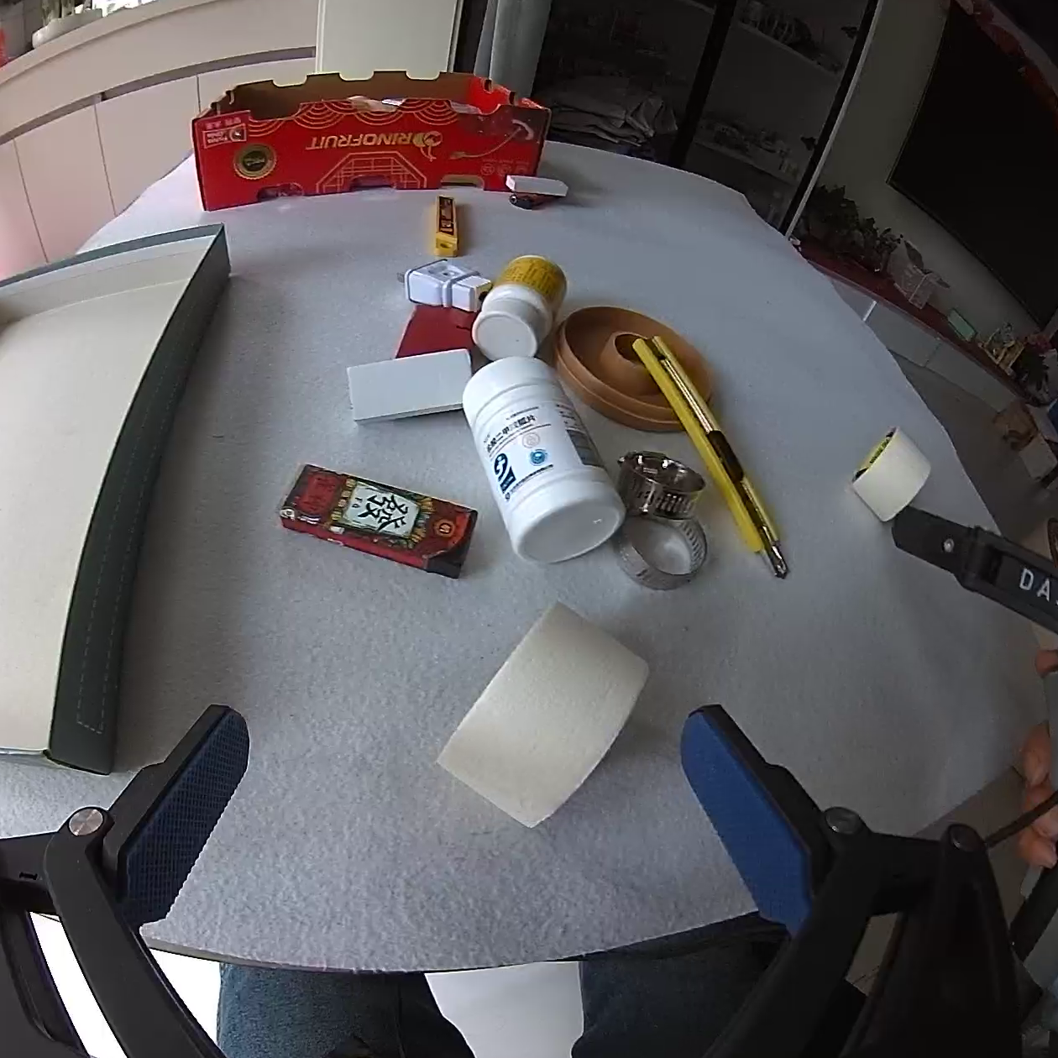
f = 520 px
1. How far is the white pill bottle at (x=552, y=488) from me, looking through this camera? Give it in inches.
About 6.0 inches
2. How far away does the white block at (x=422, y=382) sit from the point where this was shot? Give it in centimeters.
About 19.3 centimeters
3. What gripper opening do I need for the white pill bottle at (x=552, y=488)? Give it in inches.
About 1.4 inches
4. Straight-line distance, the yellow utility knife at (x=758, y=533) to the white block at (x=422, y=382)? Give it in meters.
About 0.153 meters
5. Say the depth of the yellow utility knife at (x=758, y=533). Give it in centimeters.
About 19.4 centimeters
